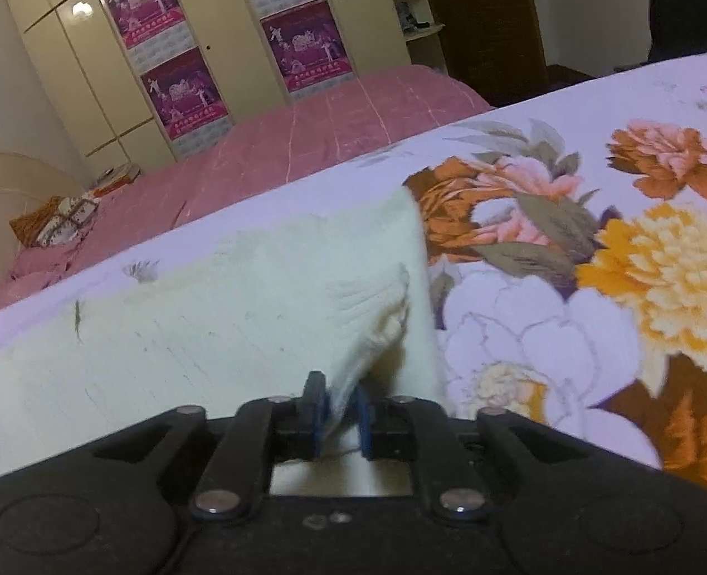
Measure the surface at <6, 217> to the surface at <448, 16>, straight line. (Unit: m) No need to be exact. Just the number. 3.04
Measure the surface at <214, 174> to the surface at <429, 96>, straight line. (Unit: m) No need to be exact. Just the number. 0.75
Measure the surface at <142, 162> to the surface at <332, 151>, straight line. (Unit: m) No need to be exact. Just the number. 1.76
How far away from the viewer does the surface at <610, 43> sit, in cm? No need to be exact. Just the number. 207
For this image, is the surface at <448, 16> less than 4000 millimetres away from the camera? Yep.
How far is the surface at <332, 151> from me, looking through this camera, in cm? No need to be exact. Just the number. 109
